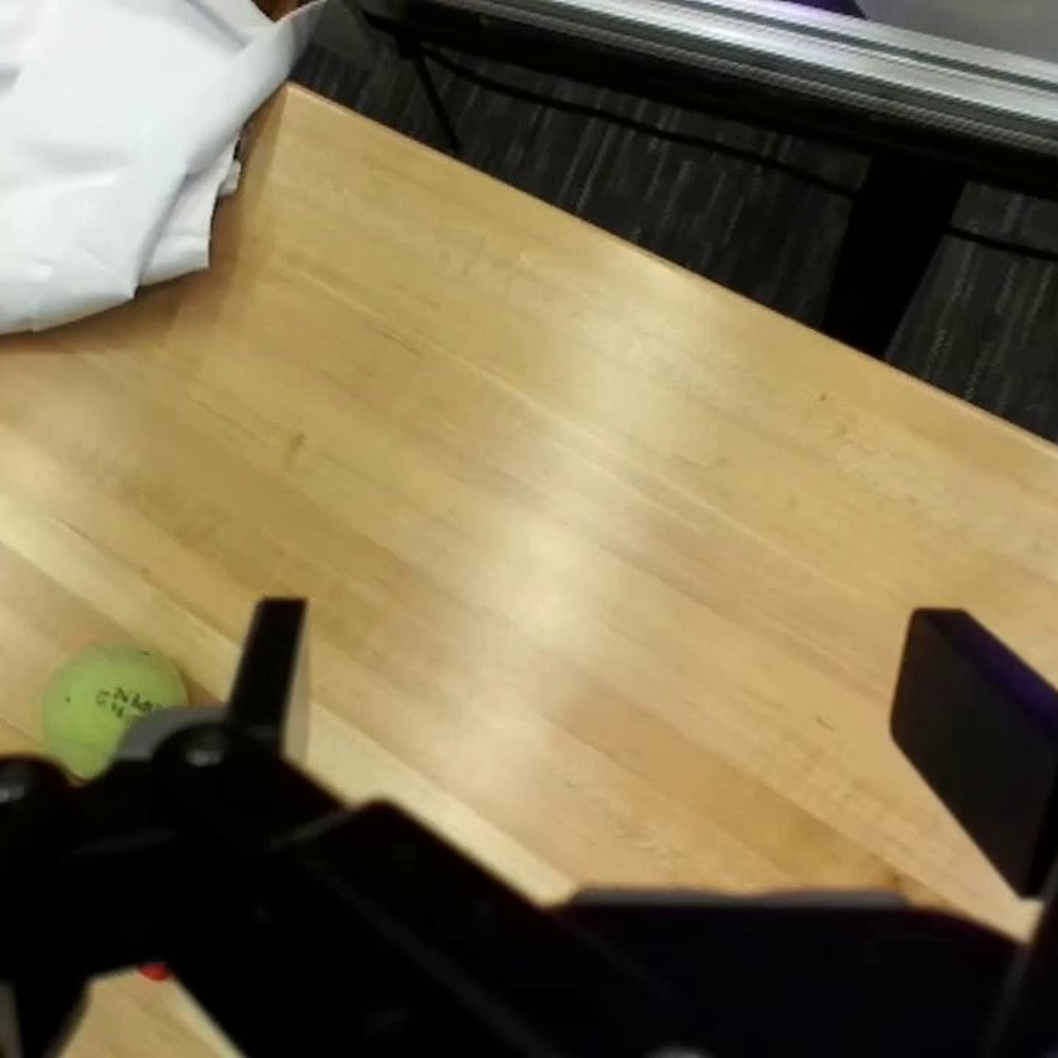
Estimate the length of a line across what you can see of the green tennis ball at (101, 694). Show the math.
Physical span ≈ 3.9 cm
Endpoints: (74, 660), (127, 728)
Span in pixels = √((127 − 74)² + (728 − 660)²) = 86 px
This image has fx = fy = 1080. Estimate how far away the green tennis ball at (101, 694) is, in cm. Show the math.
Distance = focal length × physical span / span in pixels = 1080 × 3.9 / 86 = 49.0 cm
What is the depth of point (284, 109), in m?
0.560
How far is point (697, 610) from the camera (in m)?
0.465
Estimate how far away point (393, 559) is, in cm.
50.5
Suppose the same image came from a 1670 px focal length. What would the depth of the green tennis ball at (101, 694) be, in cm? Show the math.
Distance = focal length × physical span / span in pixels = 1670 × 3.9 / 86 = 75.7 cm
